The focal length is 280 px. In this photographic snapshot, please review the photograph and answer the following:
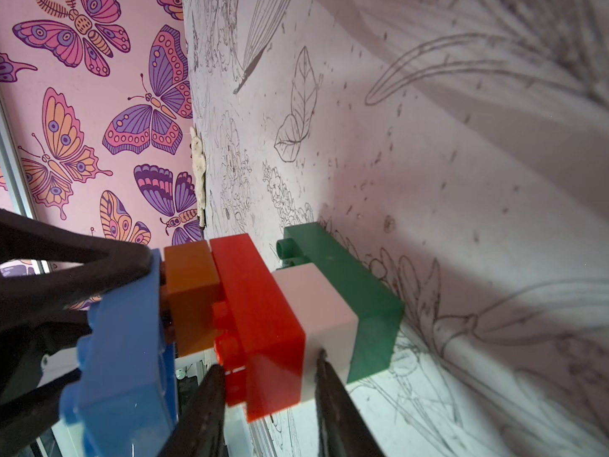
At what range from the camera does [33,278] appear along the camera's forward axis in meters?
0.083

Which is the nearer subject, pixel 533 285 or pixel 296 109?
pixel 533 285

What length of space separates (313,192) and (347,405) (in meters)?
0.096

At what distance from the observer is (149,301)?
0.094 meters

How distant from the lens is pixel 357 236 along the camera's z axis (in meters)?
0.123

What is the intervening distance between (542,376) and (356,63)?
0.101m

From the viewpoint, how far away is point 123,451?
0.075m

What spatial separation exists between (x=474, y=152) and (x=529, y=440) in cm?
6.5

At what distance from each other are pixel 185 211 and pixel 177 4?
1.484 feet

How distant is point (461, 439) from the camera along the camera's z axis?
92mm

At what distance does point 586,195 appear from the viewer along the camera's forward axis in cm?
5.9

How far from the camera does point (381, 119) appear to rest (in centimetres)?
10.1

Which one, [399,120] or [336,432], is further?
[399,120]

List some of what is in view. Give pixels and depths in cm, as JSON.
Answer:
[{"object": "orange brick", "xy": [190, 294], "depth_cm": 10.1}, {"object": "red brick", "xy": [262, 312], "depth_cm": 9.5}]

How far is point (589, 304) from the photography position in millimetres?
61

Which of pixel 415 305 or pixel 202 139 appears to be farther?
pixel 202 139

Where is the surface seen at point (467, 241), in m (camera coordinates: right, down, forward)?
(0.042, 0.003, 0.081)

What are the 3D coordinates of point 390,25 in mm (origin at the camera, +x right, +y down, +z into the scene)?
(27, -60, 91)
